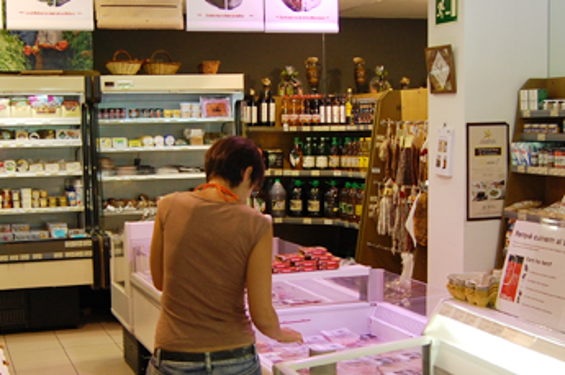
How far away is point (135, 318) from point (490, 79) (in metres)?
3.15

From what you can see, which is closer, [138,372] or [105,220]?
[138,372]

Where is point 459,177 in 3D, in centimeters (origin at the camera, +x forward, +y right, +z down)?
(672, 133, -7)

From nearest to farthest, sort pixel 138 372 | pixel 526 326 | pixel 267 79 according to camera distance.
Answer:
1. pixel 526 326
2. pixel 138 372
3. pixel 267 79

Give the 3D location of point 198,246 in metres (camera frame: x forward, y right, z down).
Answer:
(3.04, -0.29, 0.20)

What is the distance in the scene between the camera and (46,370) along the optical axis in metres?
6.58

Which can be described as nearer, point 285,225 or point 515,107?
point 515,107

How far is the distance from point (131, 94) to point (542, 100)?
3.82 meters

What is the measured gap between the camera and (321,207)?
9.05 m

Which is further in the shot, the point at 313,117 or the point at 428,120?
the point at 313,117

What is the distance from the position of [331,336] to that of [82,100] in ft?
14.5

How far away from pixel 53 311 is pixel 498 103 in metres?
4.26

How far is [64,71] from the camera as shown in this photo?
837cm

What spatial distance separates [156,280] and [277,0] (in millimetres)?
2617

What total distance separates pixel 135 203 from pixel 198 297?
557cm

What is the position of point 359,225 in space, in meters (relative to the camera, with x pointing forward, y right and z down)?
(8.11, 0.70, 0.35)

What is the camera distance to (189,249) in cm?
305

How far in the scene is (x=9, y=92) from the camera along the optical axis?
7.83 meters

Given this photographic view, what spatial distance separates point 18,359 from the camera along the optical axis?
696 cm

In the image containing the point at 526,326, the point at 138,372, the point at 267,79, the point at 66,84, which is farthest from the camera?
the point at 267,79

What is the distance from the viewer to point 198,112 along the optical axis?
862 centimetres

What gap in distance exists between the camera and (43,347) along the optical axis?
7.33 meters

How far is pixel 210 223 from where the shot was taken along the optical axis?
9.95 ft
